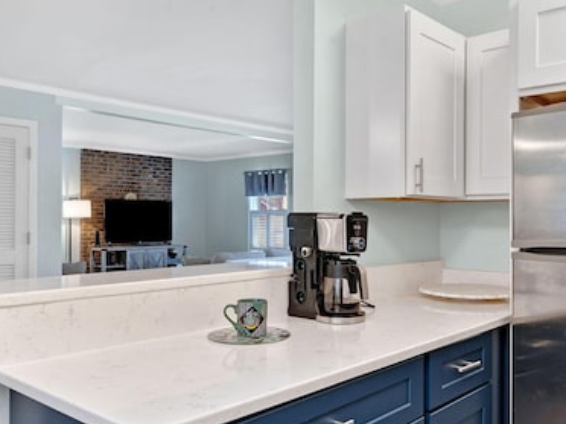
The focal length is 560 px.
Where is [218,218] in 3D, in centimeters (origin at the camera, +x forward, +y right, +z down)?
(996, -110, 11)

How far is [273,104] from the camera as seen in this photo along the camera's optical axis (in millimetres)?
5555

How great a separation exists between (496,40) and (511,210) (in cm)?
86

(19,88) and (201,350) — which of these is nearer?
(201,350)

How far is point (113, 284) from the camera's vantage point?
1.66 m

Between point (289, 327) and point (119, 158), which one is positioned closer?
point (289, 327)

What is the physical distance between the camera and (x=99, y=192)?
8.86m

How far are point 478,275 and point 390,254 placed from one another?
521 millimetres

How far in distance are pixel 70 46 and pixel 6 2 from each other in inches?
27.3

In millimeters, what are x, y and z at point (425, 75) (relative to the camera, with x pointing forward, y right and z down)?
(2242, 583, -560)

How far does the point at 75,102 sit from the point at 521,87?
4217mm

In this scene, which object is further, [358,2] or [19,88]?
[19,88]

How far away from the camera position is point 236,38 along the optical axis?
11.9ft

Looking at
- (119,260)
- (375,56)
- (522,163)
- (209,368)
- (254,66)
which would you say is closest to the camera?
(209,368)

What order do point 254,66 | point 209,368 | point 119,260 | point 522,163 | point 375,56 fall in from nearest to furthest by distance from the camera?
point 209,368 → point 522,163 → point 375,56 → point 254,66 → point 119,260

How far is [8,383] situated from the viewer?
1.39m

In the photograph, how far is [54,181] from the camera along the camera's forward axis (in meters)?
5.04

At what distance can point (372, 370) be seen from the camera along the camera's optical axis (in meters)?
1.42

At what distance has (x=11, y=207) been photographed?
4.86m

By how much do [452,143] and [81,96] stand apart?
385 centimetres

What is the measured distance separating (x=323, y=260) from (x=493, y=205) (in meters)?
1.14

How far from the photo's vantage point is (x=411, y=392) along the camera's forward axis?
1590 mm

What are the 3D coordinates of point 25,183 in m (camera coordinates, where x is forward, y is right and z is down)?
(4.90, -2.12, -0.24)
